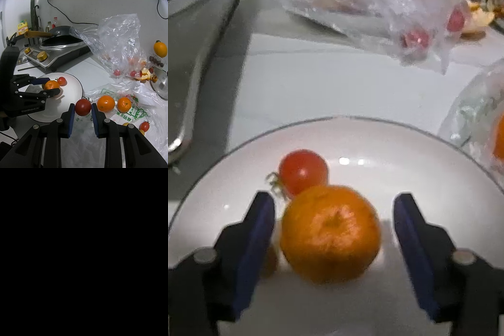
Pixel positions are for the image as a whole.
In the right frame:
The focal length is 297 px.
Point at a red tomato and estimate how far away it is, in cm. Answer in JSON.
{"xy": [304, 171], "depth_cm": 15.5}
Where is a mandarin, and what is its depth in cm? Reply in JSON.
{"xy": [331, 240], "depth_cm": 10.3}
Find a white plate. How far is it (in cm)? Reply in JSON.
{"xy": [454, 172], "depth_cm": 15.8}
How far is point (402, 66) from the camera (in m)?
0.29
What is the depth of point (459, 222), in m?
0.15
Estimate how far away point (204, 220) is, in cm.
13.7
